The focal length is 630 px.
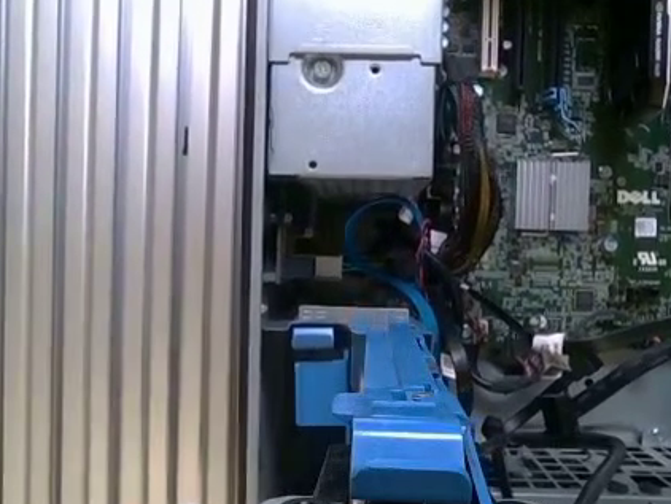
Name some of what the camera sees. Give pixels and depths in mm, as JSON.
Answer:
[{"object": "blue carrier", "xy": [411, 501], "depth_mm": 106}]

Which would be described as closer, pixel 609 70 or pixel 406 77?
pixel 406 77

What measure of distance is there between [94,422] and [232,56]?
25.4 centimetres

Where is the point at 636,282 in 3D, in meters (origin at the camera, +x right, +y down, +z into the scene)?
(0.183, 0.018, 0.376)

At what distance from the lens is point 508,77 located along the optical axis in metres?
0.38

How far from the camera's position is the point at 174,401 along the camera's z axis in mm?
408

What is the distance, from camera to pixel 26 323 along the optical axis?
412 mm

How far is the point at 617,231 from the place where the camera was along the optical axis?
376mm

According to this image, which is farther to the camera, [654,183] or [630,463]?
[654,183]

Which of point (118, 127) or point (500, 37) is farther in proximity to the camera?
point (118, 127)

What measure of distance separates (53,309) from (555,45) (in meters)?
0.35

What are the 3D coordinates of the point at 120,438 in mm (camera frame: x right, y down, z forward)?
(-141, 122, 409)

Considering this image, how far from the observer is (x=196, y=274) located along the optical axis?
0.41m

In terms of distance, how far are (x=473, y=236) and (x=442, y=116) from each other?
69mm

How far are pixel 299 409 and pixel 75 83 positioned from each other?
0.28 meters

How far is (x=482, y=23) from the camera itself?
368mm

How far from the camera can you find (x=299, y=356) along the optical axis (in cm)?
24.8

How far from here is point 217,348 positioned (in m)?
0.41
